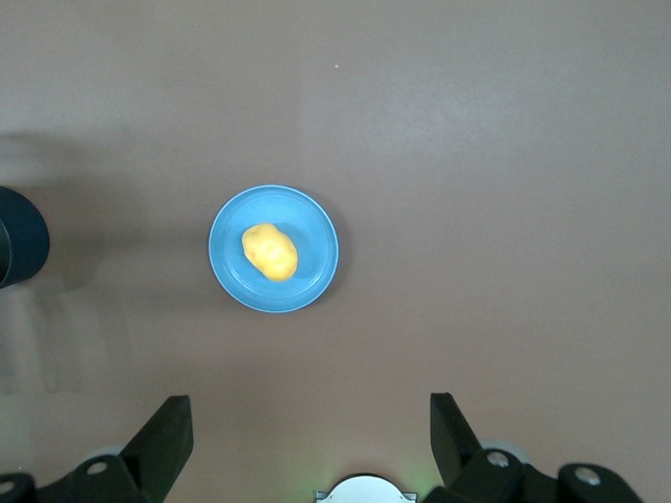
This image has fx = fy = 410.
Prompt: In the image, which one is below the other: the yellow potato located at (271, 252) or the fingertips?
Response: The fingertips.

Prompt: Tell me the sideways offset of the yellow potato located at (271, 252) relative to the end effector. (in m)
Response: Left 0.080 m.

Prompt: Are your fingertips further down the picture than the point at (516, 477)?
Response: No.

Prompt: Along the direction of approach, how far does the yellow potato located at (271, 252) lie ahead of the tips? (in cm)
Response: Approximately 41.2 cm.

